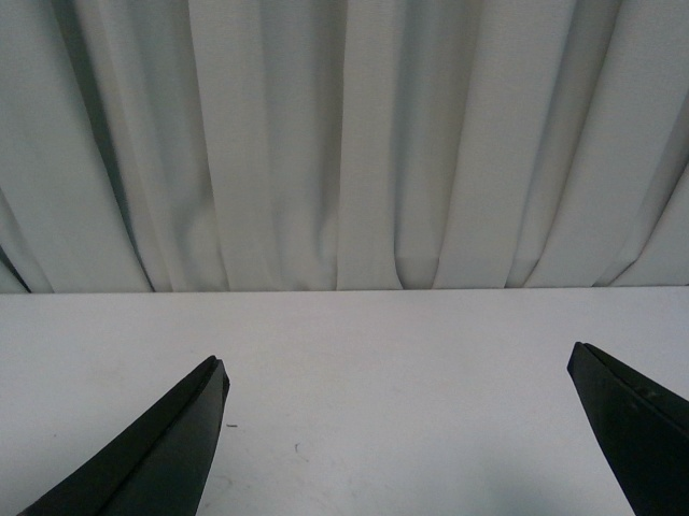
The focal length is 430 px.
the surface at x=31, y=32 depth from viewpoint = 40 cm
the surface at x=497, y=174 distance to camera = 47 cm
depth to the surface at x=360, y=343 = 50 cm
